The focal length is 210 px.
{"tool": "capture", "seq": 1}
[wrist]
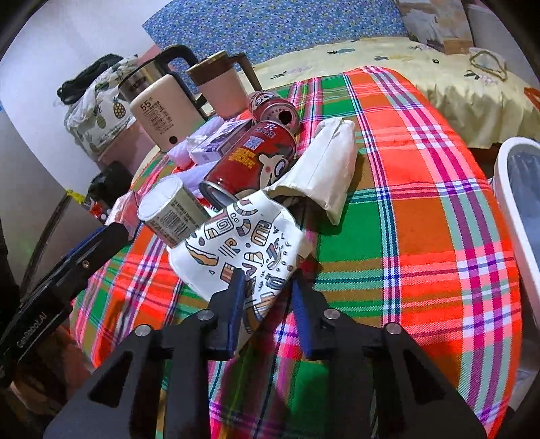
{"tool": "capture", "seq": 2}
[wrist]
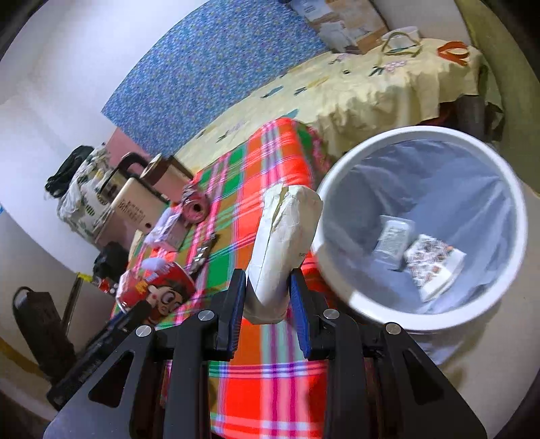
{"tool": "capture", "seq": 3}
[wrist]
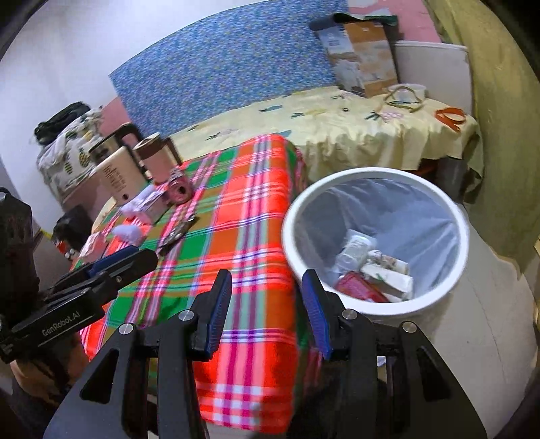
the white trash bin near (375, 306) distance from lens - 0.150m
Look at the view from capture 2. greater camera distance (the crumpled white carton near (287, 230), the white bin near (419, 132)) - the white bin
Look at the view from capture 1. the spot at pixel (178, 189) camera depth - 0.139m
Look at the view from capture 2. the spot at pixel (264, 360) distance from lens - 0.152m
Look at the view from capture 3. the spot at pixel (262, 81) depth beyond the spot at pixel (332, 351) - 1.170m
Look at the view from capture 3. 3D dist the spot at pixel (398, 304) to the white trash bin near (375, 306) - 0.022m
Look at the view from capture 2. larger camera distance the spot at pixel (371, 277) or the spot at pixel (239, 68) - the spot at pixel (239, 68)
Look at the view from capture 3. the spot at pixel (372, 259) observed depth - 0.296m
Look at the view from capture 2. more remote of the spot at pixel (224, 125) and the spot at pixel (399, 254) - the spot at pixel (224, 125)
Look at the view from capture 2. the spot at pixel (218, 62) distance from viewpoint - 1.067m
